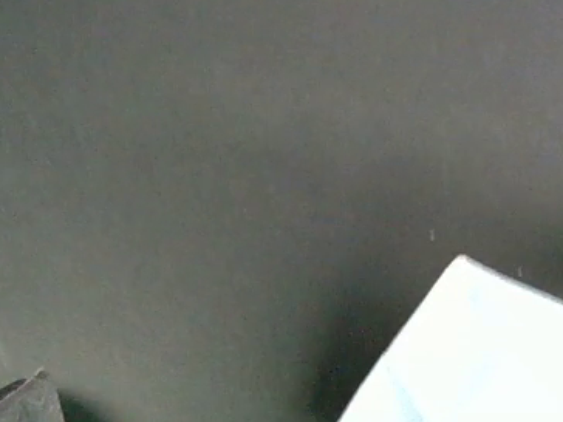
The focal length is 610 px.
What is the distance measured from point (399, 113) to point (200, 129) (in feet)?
0.39

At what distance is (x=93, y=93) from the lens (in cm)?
26.3

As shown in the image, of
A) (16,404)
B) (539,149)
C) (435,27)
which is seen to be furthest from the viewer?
(539,149)

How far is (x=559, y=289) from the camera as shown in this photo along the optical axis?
400mm

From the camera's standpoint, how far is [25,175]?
0.816ft

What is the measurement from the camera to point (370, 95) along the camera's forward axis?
0.33 meters

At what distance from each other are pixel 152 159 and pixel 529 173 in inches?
9.89

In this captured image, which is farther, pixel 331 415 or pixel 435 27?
pixel 435 27

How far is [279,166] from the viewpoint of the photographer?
302 mm

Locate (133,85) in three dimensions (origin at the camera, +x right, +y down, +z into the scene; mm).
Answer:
(-64, -55, 271)

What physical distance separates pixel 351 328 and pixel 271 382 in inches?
2.04

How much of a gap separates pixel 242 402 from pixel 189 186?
0.10m

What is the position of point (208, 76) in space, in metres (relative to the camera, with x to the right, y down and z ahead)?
(-0.034, -0.063, 0.287)

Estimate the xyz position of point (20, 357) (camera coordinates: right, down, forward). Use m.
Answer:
(-0.100, 0.057, 0.244)

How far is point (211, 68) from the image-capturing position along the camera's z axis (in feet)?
0.95

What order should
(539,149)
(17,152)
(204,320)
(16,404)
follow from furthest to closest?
1. (539,149)
2. (204,320)
3. (17,152)
4. (16,404)

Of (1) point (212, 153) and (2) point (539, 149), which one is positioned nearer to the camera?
(1) point (212, 153)

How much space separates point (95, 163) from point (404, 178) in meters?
0.17

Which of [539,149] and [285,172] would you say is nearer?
[285,172]

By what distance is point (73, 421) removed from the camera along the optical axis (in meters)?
0.25

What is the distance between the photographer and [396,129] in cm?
33.9

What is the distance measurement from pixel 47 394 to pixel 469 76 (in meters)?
0.33

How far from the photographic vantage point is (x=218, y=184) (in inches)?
11.28
